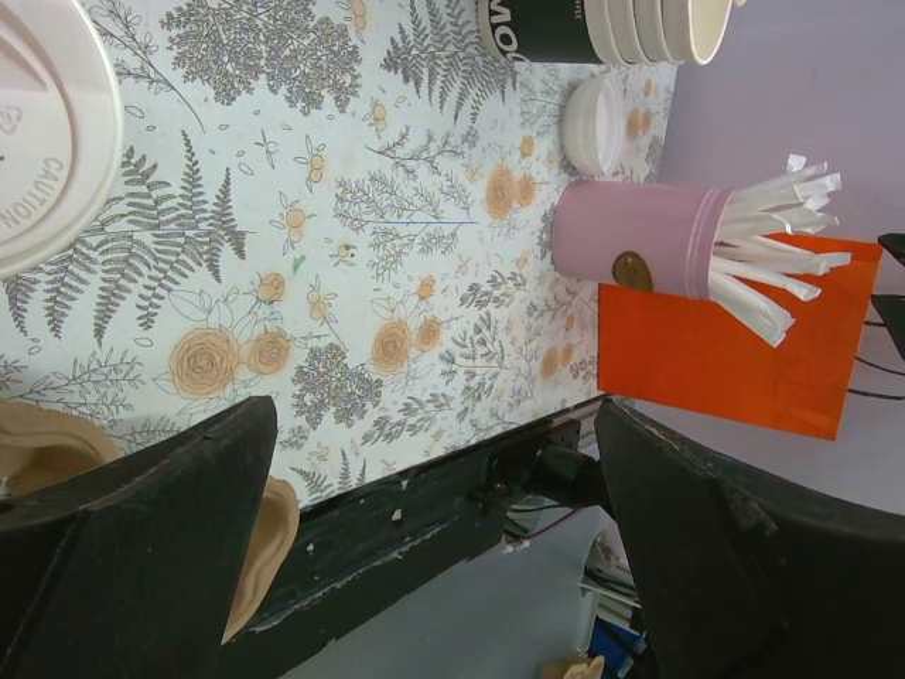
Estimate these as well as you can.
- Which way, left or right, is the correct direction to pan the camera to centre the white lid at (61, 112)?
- left
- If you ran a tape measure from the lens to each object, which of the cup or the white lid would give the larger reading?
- the cup
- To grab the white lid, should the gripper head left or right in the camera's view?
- left
